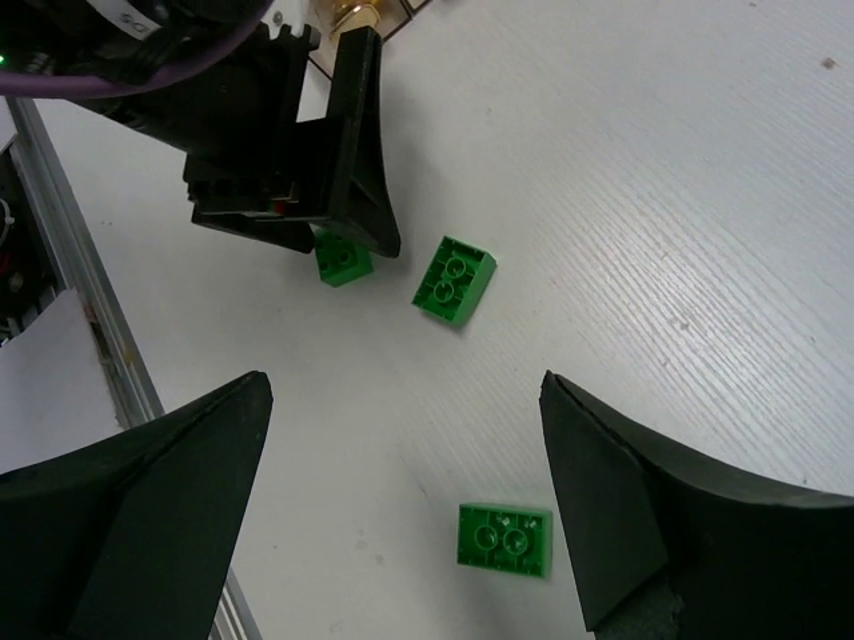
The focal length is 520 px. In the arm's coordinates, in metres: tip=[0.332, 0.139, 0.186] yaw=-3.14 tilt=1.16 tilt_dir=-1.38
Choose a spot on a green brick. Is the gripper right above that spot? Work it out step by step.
Green brick: at (502, 539)
Going straight down, the gripper lands at: (530, 421)
Gap right in the picture ~ -0.013 m
Gap up in the picture ~ -0.063 m
Picture right, in the arm's axes = (cos(yaw), sin(yaw)) = (cos(-3.14), sin(-3.14)) = (-1.000, -0.002)
Picture up, in the arm's axes = (-sin(yaw), cos(yaw)) = (0.002, -1.000)
Move = gap right * picture right + gap up * picture up = -0.013 * (-1.000, -0.002) + (-0.063) * (0.002, -1.000) = (0.013, 0.063) m
Goal = tip + move = (0.332, 0.139) + (0.013, 0.063) = (0.345, 0.202) m
Distance to move = sqrt(0.013**2 + 0.063**2) = 0.064 m
Lined up (within 0.02 m)? 0.064 >= 0.02, so no
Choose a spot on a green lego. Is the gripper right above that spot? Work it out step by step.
Green lego: at (342, 260)
Going straight down, the gripper lands at: (530, 421)
Gap right in the picture ~ -0.121 m
Gap up in the picture ~ 0.108 m
Picture right, in the arm's axes = (cos(yaw), sin(yaw)) = (cos(-3.14), sin(-3.14)) = (-1.000, -0.002)
Picture up, in the arm's axes = (-sin(yaw), cos(yaw)) = (0.002, -1.000)
Move = gap right * picture right + gap up * picture up = -0.121 * (-1.000, -0.002) + 0.108 * (0.002, -1.000) = (0.121, -0.108) m
Goal = tip + move = (0.332, 0.139) + (0.121, -0.108) = (0.453, 0.031) m
Distance to move = sqrt(0.121**2 + (-0.108)**2) = 0.162 m
Lined up (within 0.02 m)? 0.162 >= 0.02, so no
